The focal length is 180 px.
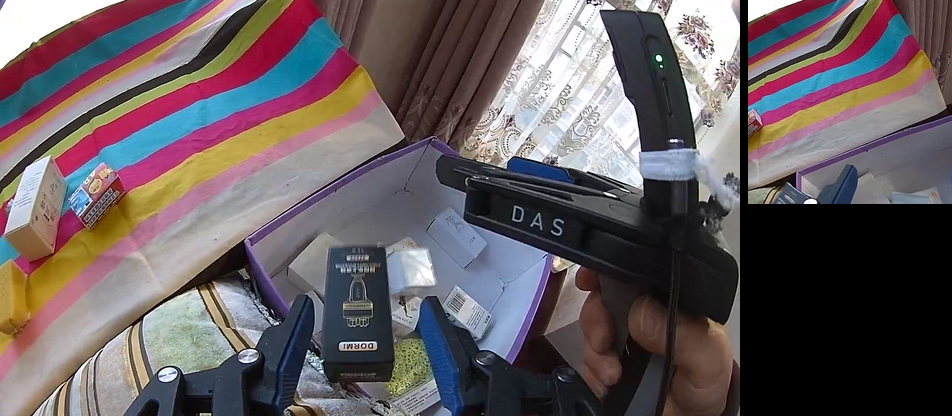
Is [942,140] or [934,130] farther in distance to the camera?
[942,140]

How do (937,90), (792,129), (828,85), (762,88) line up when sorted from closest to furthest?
(937,90) < (792,129) < (828,85) < (762,88)

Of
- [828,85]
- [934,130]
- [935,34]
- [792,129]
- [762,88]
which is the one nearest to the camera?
[934,130]

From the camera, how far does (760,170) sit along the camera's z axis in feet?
0.904

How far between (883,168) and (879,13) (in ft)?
1.134

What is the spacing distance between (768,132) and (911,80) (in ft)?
0.973

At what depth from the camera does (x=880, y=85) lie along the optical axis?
1.158ft

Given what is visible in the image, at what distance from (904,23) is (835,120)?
0.250 m

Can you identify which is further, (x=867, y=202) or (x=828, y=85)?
(x=828, y=85)

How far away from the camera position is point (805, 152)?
0.917ft

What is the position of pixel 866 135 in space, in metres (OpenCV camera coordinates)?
(0.025, 0.051, 0.276)

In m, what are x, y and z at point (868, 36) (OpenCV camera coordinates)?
(0.039, -0.163, 0.435)

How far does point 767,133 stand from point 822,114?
0.396 ft

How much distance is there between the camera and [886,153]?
0.279 m

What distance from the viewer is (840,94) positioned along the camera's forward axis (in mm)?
359

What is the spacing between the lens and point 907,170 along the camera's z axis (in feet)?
1.034

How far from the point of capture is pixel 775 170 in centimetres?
26.8

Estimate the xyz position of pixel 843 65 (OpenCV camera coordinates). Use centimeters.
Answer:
(-1.7, -8.8, 43.8)

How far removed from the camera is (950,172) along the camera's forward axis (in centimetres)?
28.8

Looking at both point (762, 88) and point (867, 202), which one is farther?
point (762, 88)

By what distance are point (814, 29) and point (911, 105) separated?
49.5cm

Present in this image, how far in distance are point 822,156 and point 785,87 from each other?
234 mm

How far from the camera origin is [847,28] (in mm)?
492
